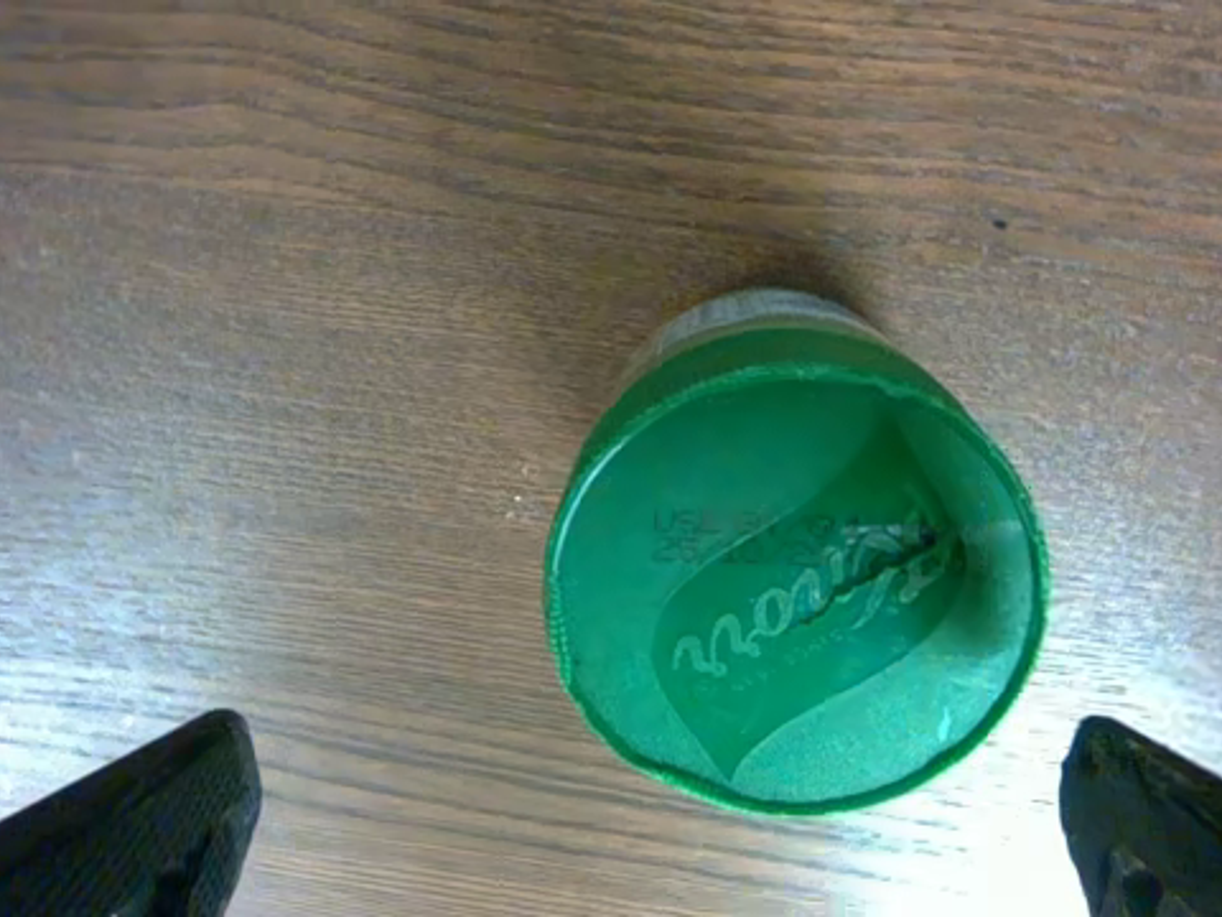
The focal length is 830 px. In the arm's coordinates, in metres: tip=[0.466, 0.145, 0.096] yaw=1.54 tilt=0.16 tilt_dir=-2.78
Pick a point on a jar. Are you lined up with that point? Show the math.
Jar: at (795, 592)
Spot straight below the gripper: (663, 670)
Gap right in the picture ≈ 0.018 m
Gap up in the picture ≈ 0.012 m
Picture right, in the arm's axes = (cos(yaw), sin(yaw)) = (cos(1.54), sin(1.54)) = (0.031, 1.000)
Picture up, in the arm's axes = (-sin(yaw), cos(yaw)) = (-1.000, 0.031)
Move = gap right × picture right + gap up × picture up = 0.018 × (0.031, 1.000) + 0.012 × (-1.000, 0.031) = (-0.011, 0.018) m
Goal = tip + move = (0.466, 0.145) + (-0.011, 0.018) = (0.455, 0.163) m
Distance to move = √((-0.011)² + 0.018²) = 0.021 m
Lined up (within 0.02 m)? 0.021 ≥ 0.02, so no
